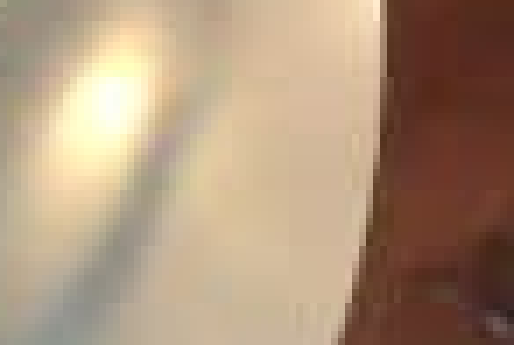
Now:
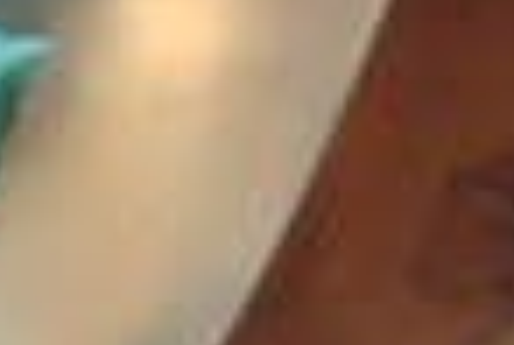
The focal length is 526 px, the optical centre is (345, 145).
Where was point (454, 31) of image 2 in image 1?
[399, 153]
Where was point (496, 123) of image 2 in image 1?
[445, 224]
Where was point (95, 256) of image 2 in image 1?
out of view
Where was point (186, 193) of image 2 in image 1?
out of view
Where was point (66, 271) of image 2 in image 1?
out of view
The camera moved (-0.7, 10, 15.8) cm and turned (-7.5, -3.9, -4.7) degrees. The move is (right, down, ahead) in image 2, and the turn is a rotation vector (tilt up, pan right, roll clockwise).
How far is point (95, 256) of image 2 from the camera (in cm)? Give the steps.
Same point in image 1: out of view, so can't triangulate
Depth by eye ≈ 10.0 cm
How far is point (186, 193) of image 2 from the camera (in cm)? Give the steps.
Same point in image 1: out of view, so can't triangulate
Depth by eye ≈ 10.3 cm
